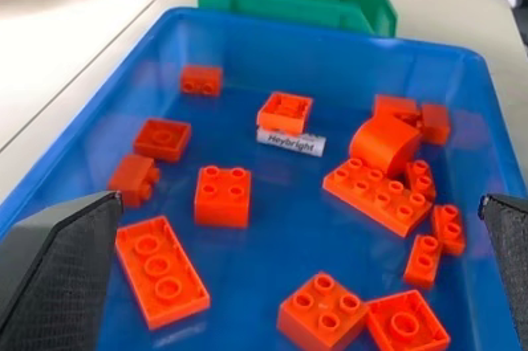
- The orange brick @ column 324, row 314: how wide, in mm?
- 31 millimeters
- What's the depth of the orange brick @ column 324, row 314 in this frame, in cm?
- 22.6 centimeters
